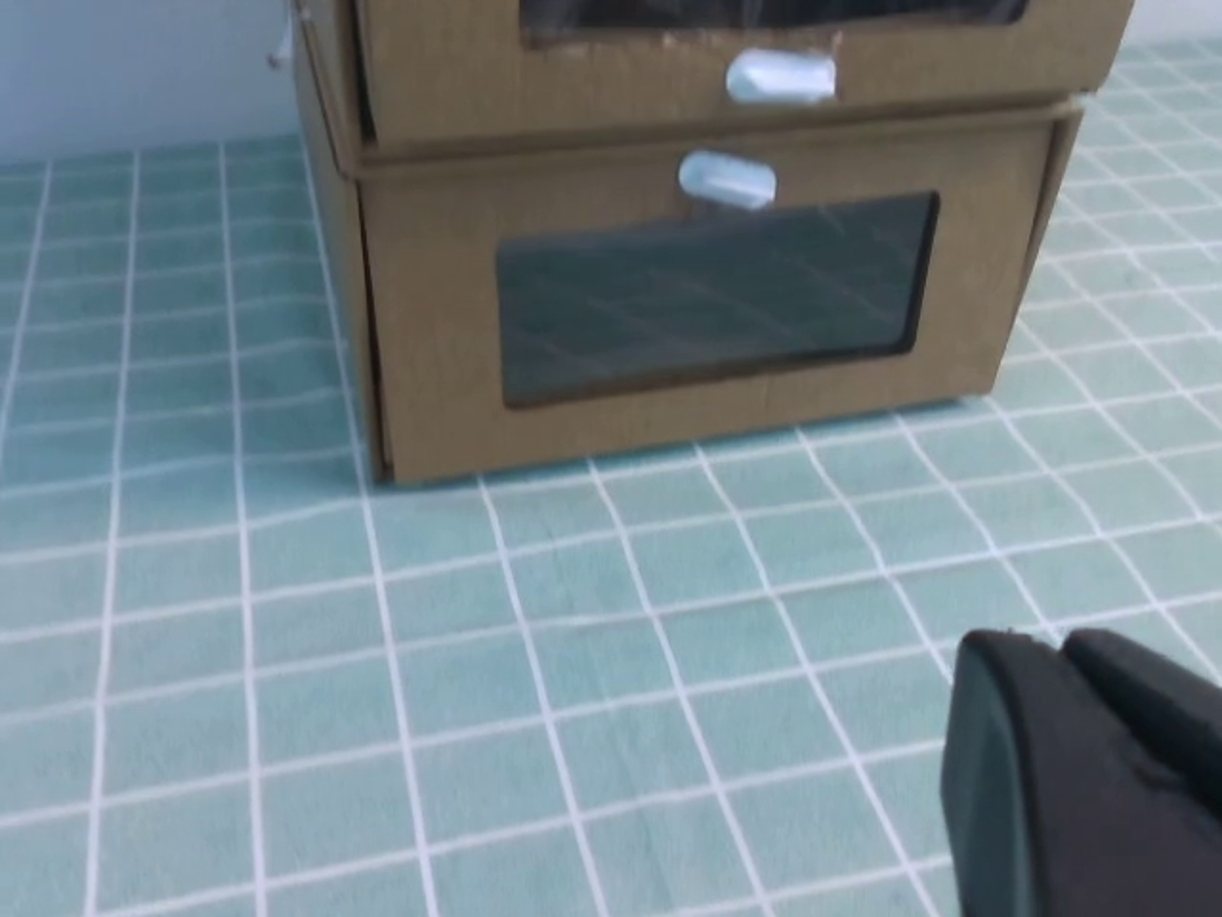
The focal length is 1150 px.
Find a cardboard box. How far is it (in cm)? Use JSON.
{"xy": [434, 77], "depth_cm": 34.9}
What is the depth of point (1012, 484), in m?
0.47
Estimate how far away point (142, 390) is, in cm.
48.7
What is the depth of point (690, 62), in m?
0.37
